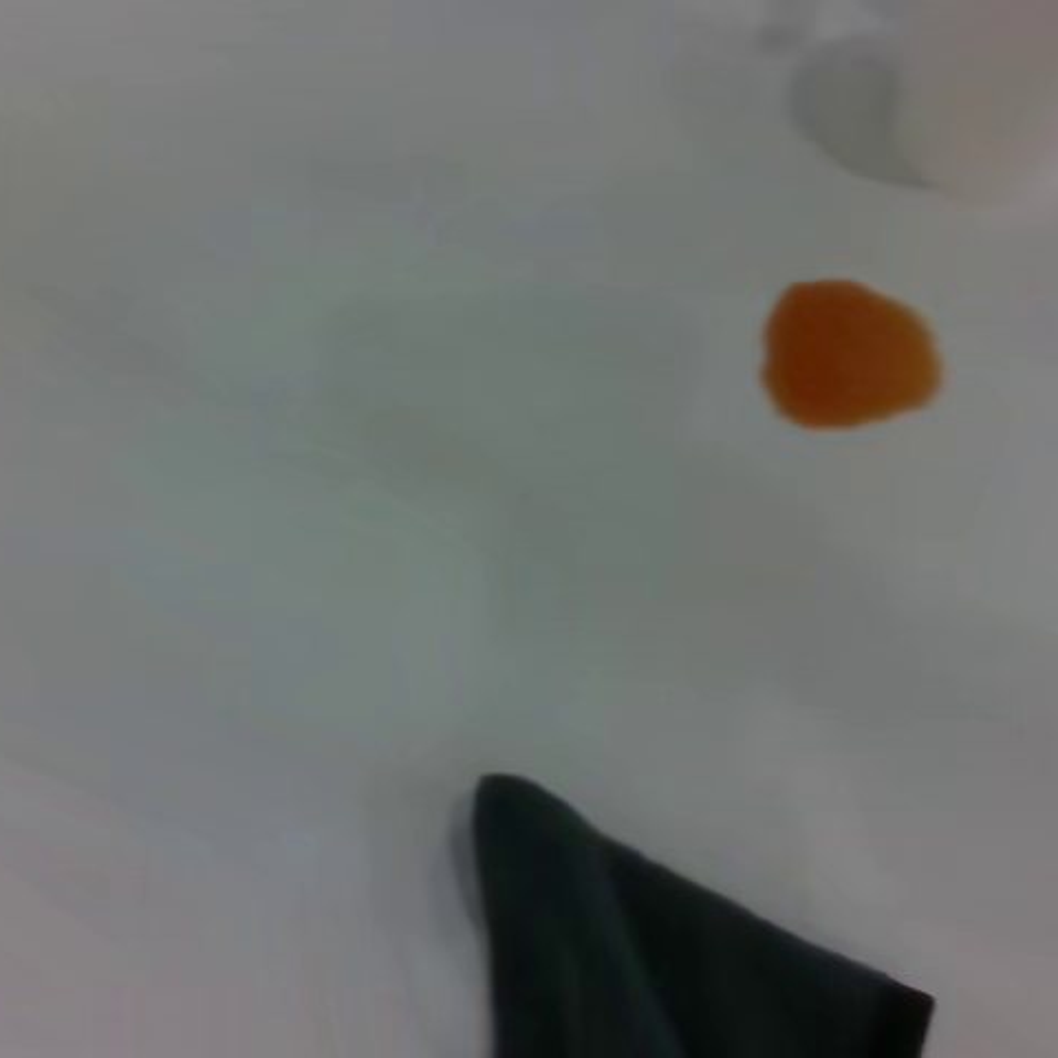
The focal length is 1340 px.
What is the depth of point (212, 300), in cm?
39.3
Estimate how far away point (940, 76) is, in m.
0.445
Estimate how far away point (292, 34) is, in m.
0.455
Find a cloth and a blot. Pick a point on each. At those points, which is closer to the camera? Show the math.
Cloth: at (620, 959), depth ≈ 29.2 cm
Blot: at (849, 362), depth ≈ 38.1 cm
Comparison: 29.2 < 38.1
Answer: cloth
